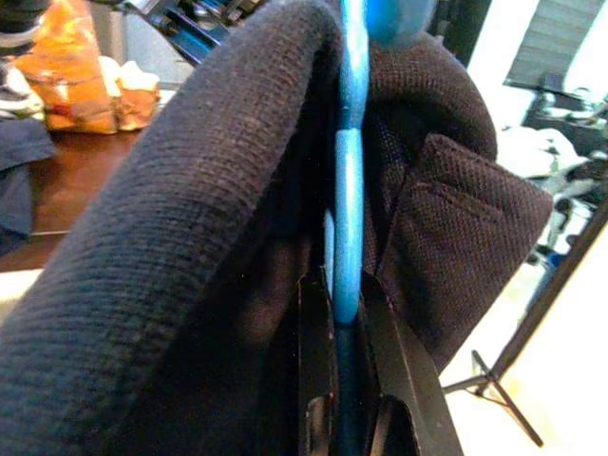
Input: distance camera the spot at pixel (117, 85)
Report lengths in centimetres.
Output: 84.5 centimetres
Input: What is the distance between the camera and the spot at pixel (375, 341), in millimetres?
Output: 72 millimetres
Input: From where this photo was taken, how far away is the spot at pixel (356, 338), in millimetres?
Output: 78 millimetres
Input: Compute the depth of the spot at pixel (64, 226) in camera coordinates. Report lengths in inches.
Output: 22.0 inches
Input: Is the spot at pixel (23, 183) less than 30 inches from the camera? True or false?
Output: True
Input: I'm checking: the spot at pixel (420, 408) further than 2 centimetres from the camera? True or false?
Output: True
